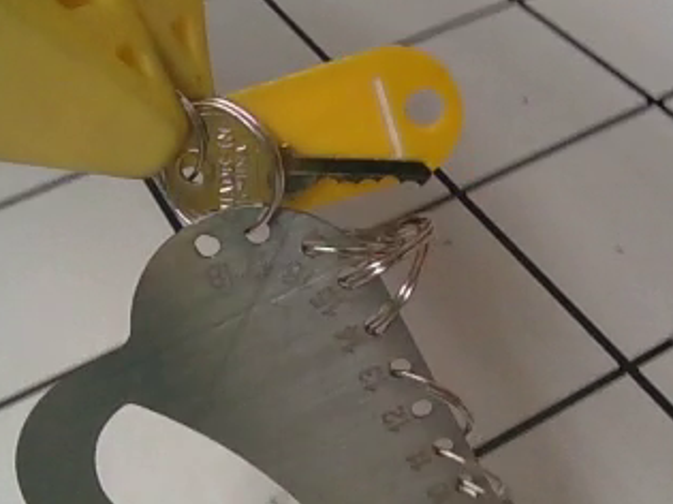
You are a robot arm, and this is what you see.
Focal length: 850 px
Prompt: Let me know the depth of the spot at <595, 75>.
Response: 374 millimeters

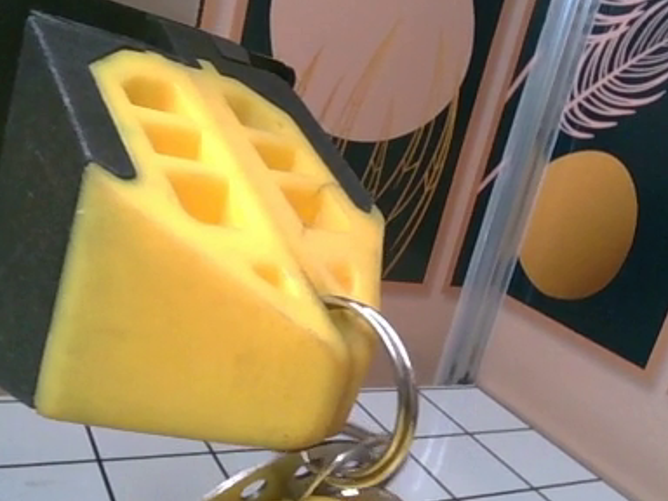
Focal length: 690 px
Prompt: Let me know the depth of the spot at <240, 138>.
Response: 104 millimeters

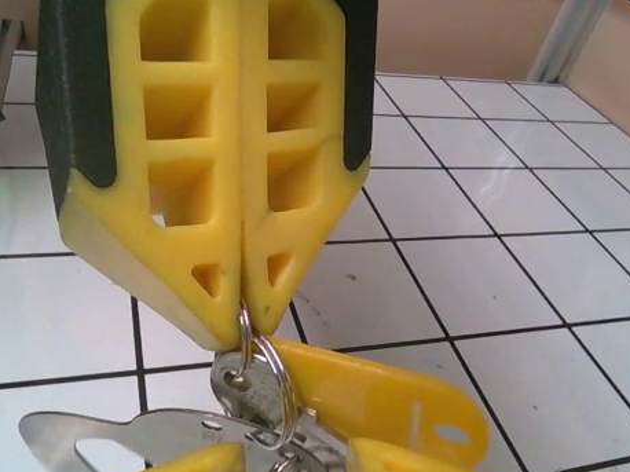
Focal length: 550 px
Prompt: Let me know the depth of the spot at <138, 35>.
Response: 76 millimeters

